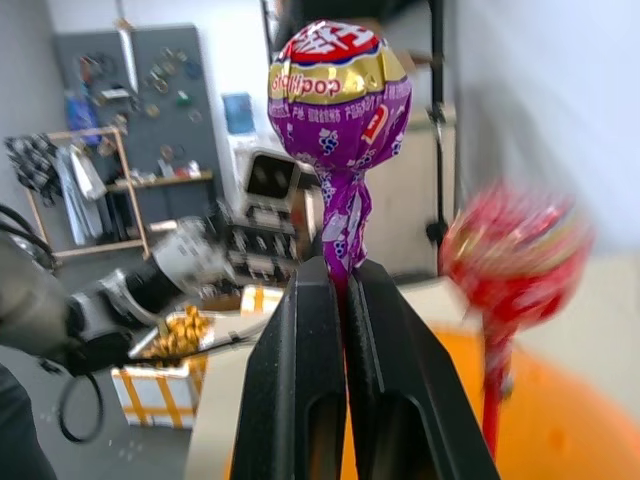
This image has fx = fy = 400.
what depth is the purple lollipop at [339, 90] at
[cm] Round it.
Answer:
8 cm
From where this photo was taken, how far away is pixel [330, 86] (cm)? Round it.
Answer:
8 cm
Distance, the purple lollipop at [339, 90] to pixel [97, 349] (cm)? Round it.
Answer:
35 cm
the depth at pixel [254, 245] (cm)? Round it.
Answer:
31 cm
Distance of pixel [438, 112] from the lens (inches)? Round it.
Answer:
40 in
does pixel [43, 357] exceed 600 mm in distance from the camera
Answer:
nope
